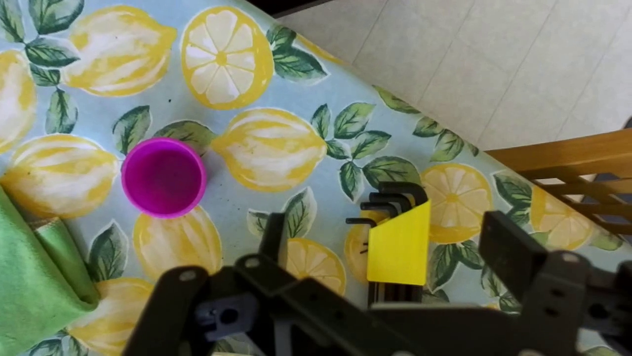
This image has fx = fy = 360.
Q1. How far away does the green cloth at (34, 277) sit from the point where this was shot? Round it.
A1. Roughly 0.27m.

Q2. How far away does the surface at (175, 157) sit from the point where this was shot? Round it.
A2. Roughly 0.28m.

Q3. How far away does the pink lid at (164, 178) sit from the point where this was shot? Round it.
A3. Roughly 0.28m.

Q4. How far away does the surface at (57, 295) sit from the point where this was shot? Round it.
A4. Roughly 0.28m.

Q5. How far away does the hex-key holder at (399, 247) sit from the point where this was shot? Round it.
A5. Roughly 0.31m.

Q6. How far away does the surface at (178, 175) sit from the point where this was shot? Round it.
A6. Roughly 0.28m.

